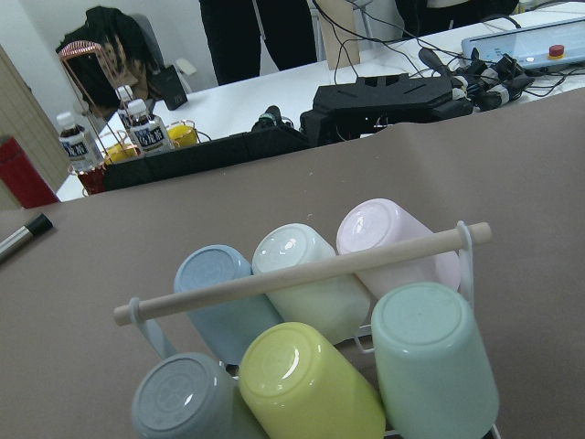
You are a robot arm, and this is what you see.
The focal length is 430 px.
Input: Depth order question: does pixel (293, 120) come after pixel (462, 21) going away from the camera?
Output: Nope.
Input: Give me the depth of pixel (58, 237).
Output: 0.718 m.
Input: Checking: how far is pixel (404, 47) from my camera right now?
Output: 1.238 m.
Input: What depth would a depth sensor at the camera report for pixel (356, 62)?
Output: 1.231 m.
